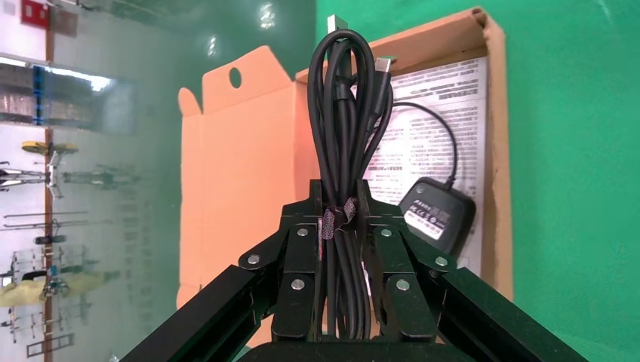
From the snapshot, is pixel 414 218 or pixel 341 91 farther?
pixel 414 218

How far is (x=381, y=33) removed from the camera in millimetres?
284

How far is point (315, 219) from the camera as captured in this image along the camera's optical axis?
0.440 ft

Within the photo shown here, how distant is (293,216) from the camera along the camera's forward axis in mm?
137

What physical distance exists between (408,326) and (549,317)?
187 millimetres

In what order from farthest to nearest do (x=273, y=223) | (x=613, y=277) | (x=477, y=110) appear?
(x=273, y=223) > (x=477, y=110) > (x=613, y=277)

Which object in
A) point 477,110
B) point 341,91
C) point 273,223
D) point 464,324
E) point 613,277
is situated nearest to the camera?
point 464,324

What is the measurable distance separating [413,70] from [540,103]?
9.4 cm

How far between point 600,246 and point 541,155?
6.2 cm

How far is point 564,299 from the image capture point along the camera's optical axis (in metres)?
0.202

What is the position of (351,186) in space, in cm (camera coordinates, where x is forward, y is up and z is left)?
(15.8, -0.1, -1.5)

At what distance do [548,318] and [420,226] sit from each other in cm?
9.7

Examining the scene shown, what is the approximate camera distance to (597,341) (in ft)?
0.633

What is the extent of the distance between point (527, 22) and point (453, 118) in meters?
0.074

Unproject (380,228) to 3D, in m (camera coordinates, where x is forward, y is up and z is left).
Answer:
(0.123, -0.016, -0.022)

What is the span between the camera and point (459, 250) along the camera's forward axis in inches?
9.35

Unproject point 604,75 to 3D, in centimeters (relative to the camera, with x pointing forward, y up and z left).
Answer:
(18.7, 6.3, -16.3)

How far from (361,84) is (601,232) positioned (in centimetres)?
16.7

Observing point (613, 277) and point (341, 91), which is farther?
point (613, 277)

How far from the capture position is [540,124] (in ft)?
0.684

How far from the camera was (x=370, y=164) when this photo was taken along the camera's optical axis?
0.293 meters

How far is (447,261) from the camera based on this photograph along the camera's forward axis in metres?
0.109

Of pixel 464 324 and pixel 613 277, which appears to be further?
pixel 613 277
